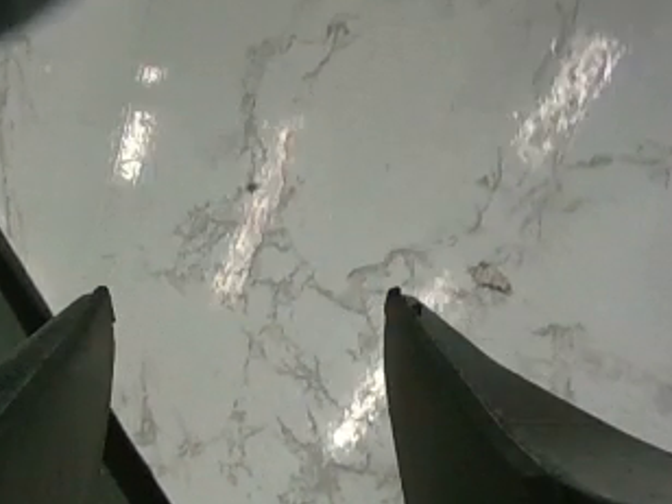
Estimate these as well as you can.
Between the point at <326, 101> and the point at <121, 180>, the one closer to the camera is the point at <326, 101>.
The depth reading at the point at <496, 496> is 8.5 centimetres.
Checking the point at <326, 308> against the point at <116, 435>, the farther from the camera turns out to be the point at <116, 435>.
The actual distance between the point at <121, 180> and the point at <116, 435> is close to 14.3 centimetres.
